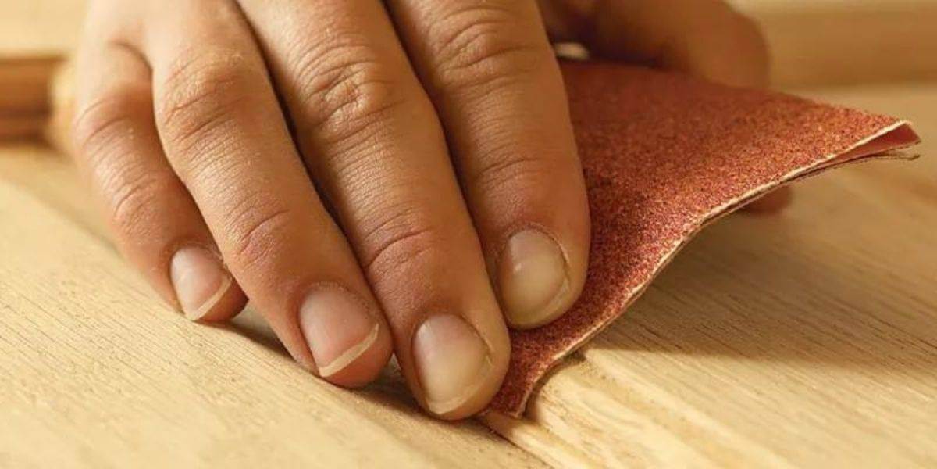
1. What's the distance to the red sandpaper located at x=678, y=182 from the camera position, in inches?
11.8
